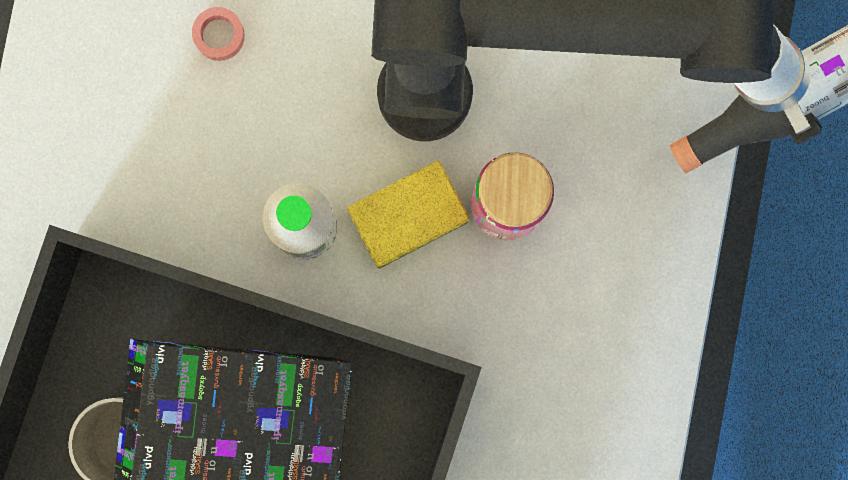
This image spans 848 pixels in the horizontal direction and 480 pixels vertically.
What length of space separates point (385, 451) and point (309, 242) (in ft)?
0.755

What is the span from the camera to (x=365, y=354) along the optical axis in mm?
1666

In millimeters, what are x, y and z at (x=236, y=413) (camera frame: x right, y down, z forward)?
(-161, 149, 1522)

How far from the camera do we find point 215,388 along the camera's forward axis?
1513mm

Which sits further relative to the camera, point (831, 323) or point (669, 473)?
point (831, 323)

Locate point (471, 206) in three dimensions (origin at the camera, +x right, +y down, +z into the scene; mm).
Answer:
(45, -32, 1672)

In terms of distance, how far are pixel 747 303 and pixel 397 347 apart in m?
1.018

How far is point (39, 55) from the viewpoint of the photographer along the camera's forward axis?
1689mm

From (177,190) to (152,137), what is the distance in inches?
2.21

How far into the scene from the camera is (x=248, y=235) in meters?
1.677

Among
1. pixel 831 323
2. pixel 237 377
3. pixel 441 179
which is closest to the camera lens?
pixel 237 377

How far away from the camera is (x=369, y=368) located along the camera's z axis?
1.665 m

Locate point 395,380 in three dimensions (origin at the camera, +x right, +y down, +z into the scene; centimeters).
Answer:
(-2.7, 13.2, 166.5)

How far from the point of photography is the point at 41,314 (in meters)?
1.589

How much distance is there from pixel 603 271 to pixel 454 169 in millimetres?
171

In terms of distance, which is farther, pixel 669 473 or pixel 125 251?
pixel 669 473

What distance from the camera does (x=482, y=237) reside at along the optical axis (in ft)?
5.505

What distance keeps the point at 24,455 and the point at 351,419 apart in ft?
1.010

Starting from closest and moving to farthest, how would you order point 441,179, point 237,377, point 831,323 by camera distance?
1. point 237,377
2. point 441,179
3. point 831,323

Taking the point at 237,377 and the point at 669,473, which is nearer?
the point at 237,377

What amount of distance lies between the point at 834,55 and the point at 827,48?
0.034ft

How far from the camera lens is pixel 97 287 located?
1670mm

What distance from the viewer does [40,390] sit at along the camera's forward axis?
166.3 cm
